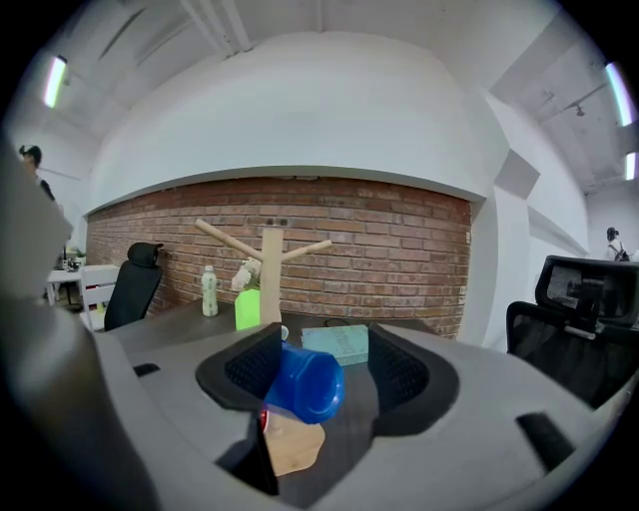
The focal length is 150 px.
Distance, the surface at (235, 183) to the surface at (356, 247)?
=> around 0.753 m
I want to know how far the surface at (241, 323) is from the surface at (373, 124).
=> around 0.870 m
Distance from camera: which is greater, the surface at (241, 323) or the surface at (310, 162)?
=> the surface at (310, 162)
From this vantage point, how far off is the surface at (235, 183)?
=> around 0.747 m
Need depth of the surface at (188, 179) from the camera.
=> around 0.656 m
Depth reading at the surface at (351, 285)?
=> around 0.703 m
